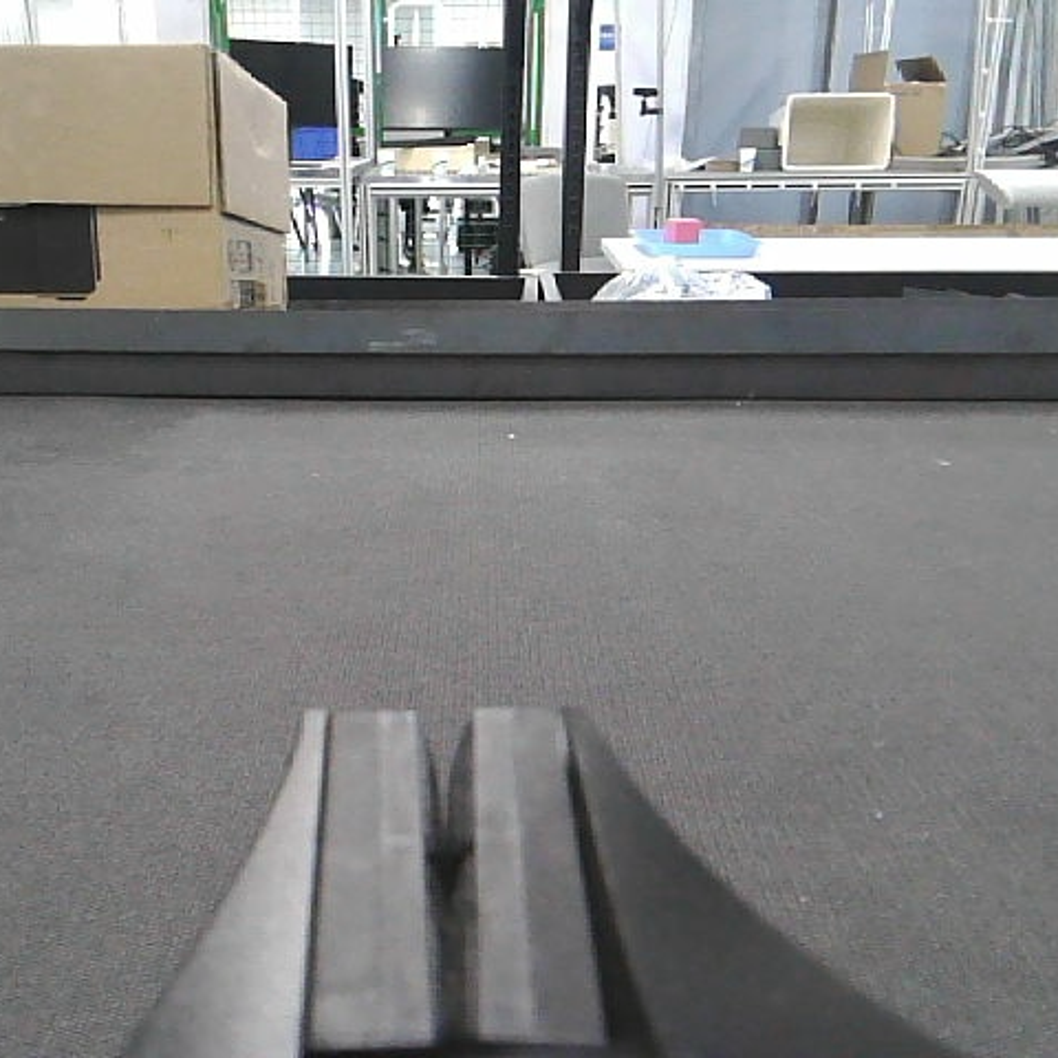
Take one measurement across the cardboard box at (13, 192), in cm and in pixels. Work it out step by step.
Physical size ≈ 20.8 cm
Edge pixels: (13, 47), (13, 305)
Size in pixels = 305 - 47 = 258 px
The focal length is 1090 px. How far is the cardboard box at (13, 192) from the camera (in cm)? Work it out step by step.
Depth = focal length * physical size / size in pixels = 1090 * 20.8 / 258 = 87.9 cm
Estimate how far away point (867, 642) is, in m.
0.494
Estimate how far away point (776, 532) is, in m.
0.625
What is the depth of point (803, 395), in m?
0.905
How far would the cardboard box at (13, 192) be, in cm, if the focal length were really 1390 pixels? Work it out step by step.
Depth = focal length * physical size / size in pixels = 1390 * 20.8 / 258 = 112.1 cm
